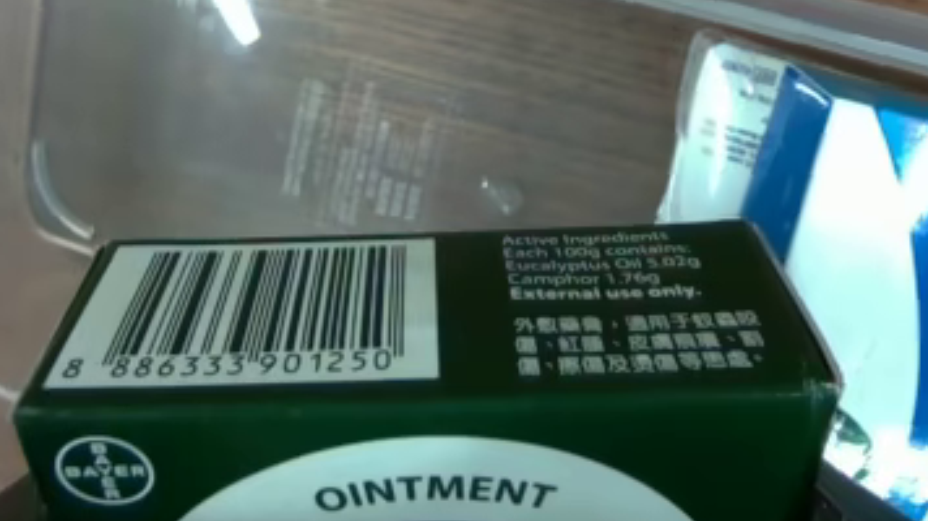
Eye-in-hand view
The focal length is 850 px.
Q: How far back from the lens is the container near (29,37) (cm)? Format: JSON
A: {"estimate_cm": 24.9}
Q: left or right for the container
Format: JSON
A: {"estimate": "left"}
